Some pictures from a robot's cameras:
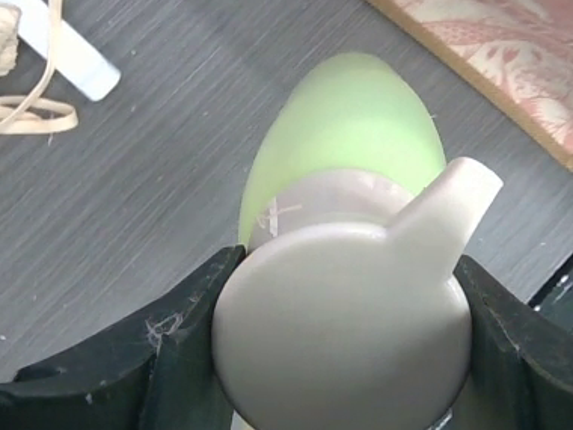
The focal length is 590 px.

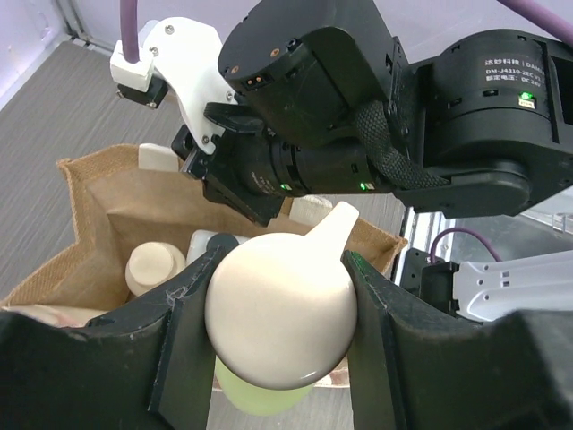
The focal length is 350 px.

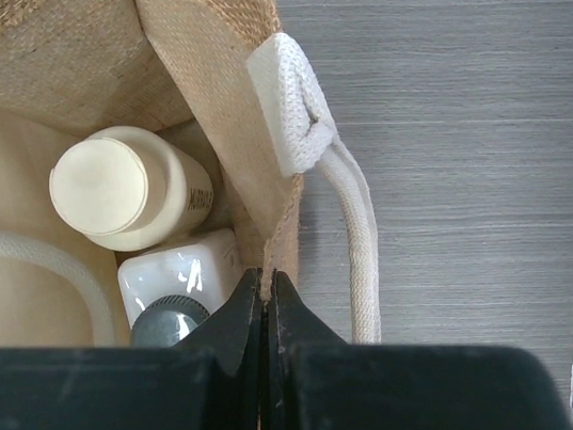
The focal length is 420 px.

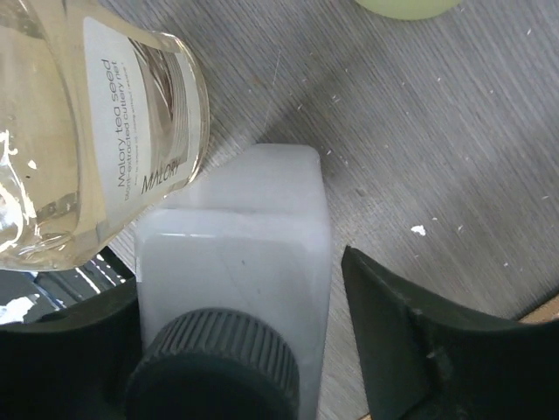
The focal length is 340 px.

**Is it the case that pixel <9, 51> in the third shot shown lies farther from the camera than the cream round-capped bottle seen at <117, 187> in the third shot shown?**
No

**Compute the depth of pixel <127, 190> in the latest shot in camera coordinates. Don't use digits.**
Twelve centimetres

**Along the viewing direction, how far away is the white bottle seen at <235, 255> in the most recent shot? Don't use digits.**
Seven centimetres

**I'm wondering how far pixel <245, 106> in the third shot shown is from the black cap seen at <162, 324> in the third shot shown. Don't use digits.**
Ten centimetres

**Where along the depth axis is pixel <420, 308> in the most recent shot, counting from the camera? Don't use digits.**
Eight centimetres

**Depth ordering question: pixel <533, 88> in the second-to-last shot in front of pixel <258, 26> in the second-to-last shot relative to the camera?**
No

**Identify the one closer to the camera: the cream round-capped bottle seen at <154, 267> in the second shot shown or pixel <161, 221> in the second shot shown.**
The cream round-capped bottle seen at <154, 267> in the second shot shown

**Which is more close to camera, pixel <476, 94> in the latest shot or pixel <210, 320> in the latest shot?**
Pixel <210, 320> in the latest shot

